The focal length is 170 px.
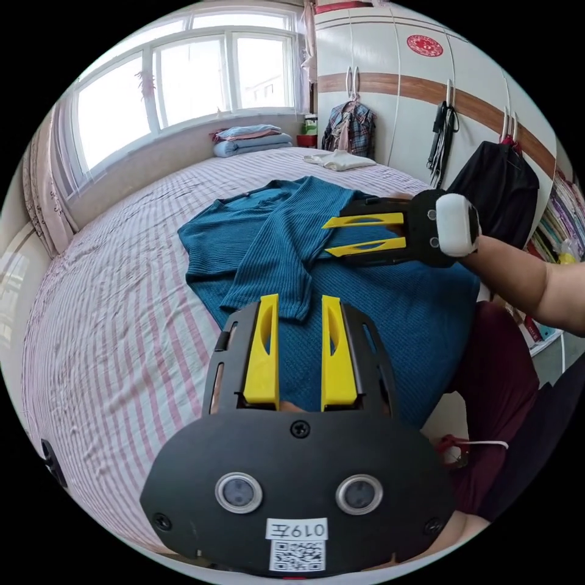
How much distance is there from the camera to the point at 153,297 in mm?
351

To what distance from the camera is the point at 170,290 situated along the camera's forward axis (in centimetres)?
36.2

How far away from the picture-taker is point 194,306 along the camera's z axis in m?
0.333

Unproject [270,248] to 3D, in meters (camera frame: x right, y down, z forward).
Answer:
(-0.056, -0.113, 0.386)

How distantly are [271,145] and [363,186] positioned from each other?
5.103 feet

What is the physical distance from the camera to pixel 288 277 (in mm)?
340

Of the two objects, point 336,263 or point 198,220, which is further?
point 198,220

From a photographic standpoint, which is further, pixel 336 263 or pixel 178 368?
pixel 336 263

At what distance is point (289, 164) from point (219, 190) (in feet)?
1.839

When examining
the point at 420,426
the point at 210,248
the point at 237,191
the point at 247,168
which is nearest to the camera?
the point at 420,426

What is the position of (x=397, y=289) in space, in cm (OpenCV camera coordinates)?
(21.8, -1.8, 32.5)

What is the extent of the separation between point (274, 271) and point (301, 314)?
0.117 m

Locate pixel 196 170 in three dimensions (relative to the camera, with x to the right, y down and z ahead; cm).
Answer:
(-91.9, -118.7, 118.2)

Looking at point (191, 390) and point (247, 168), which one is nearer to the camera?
point (191, 390)

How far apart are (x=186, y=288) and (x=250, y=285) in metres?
0.170

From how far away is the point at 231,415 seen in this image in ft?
0.165

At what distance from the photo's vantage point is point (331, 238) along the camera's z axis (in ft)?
1.372

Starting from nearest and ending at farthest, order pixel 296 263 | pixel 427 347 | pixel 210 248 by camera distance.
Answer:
pixel 427 347 → pixel 296 263 → pixel 210 248

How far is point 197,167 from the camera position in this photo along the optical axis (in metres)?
1.294

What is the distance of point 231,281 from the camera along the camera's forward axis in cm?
35.5

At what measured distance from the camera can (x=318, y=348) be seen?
264 millimetres

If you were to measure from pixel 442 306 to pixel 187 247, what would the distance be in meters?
0.638

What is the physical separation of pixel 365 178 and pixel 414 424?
108.2cm
